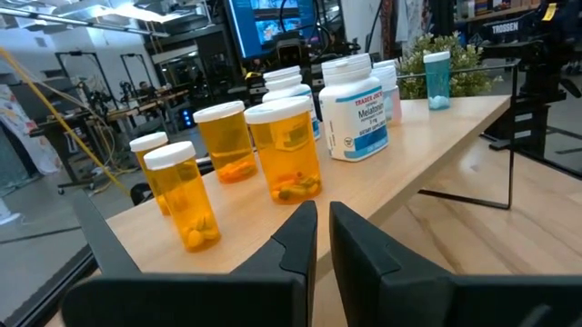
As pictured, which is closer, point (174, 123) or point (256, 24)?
point (256, 24)

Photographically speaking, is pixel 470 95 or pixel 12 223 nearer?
pixel 470 95

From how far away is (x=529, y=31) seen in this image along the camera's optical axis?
739 millimetres

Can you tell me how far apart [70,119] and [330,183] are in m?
4.948

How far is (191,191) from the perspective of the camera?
0.170m

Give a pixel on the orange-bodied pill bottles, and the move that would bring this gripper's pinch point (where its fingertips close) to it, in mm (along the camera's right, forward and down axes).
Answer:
[286, 155], offset (-14, 90, -26)

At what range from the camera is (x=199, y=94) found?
5.528m

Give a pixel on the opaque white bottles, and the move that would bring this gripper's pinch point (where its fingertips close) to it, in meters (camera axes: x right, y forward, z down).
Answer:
(357,100), offset (0.042, 0.128, -0.072)

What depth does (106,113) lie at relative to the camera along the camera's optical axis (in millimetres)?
4576

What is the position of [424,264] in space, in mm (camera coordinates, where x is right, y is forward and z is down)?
(27, 61, 21)

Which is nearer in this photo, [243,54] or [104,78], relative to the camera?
[243,54]

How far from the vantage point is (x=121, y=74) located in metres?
4.816

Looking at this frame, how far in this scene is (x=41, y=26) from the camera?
13.554 ft

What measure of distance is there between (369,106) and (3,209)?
4798 millimetres

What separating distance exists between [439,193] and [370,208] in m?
0.318

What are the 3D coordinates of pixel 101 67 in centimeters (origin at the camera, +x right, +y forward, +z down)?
(-304.8, 462.8, -156.7)

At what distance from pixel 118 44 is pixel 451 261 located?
573.2 centimetres

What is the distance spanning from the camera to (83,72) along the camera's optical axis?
14.638 feet

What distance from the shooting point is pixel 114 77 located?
4.759 meters
